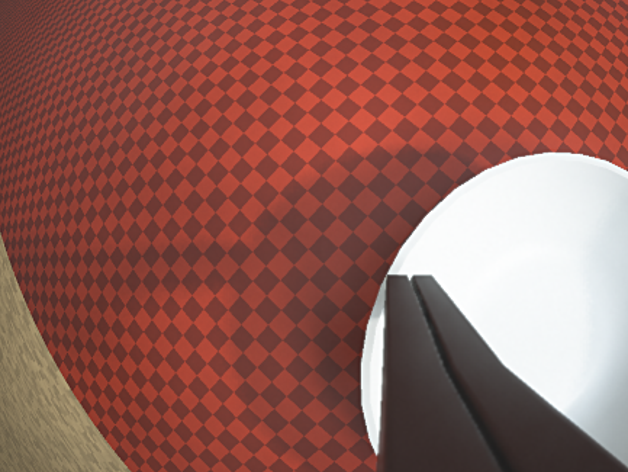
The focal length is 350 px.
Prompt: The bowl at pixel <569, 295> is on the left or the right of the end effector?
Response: right

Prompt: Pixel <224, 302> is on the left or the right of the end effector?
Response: left

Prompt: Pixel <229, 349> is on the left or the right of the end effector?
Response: left

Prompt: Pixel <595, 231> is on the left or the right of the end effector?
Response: right

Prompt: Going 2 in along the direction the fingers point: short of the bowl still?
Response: no

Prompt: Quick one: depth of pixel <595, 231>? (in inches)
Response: approx. 5.0 in

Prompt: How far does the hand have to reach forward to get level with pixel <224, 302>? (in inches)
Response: approx. 1.6 in

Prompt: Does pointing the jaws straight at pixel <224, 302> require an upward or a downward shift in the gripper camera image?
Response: down

